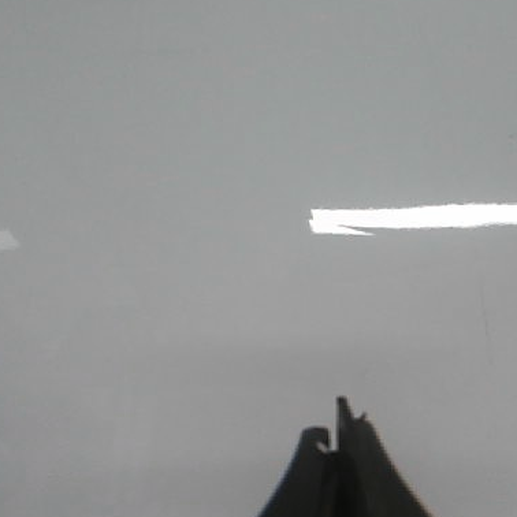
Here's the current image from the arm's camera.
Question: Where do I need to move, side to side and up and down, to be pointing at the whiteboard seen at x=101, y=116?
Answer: Needs 0.126 m left and 0.032 m up to point at the whiteboard seen at x=101, y=116.

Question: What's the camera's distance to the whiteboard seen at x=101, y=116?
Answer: About 0.361 m.

